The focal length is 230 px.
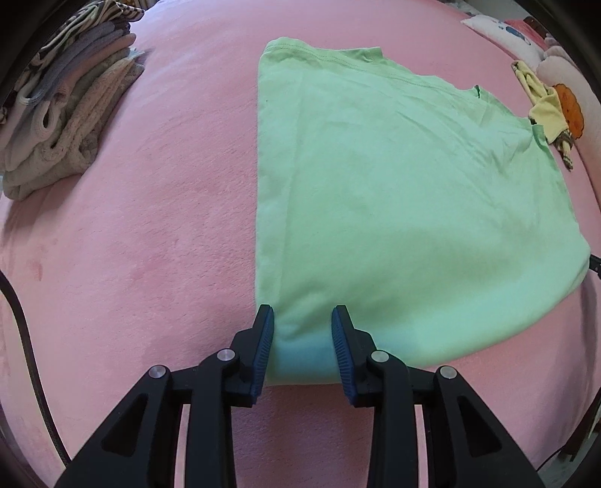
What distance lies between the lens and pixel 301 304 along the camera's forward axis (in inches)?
4.73

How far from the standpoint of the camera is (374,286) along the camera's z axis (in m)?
0.123

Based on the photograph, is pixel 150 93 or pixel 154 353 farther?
pixel 150 93

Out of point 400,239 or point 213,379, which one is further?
point 400,239

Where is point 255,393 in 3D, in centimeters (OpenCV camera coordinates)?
(-1.5, 4.8, 6.8)

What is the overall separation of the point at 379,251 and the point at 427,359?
7.5 cm

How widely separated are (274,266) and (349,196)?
0.060m

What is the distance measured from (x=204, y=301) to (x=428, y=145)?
194mm

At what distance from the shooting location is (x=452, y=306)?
0.121 meters

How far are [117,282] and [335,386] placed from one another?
15.0 cm

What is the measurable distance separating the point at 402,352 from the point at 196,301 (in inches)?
4.79

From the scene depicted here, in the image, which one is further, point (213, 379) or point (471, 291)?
point (471, 291)

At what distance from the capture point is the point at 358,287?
0.123 meters

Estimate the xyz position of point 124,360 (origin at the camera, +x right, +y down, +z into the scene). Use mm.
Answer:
(-112, 69, 103)

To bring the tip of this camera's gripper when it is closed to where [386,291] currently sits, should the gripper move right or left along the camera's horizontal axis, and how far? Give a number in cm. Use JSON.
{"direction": "right", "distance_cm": 4.9}

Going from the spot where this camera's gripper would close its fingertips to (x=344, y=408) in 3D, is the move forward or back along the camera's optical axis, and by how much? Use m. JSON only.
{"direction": "back", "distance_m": 0.022}

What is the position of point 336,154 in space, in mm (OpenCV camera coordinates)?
(24, -64, 140)

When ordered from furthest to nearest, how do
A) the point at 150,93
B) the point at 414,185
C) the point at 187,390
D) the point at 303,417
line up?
the point at 150,93 > the point at 414,185 > the point at 303,417 > the point at 187,390

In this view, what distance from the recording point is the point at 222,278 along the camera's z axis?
4.80 inches

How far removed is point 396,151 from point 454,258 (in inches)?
3.35

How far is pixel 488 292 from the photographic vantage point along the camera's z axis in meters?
0.122

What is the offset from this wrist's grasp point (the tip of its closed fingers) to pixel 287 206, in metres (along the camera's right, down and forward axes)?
(-0.007, -0.062, 0.000)

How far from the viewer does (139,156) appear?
0.142 meters

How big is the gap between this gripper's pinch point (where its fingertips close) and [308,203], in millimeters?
64

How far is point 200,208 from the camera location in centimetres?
13.2

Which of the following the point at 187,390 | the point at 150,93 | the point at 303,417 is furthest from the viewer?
the point at 150,93

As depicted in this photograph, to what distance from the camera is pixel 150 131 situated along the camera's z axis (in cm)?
14.9
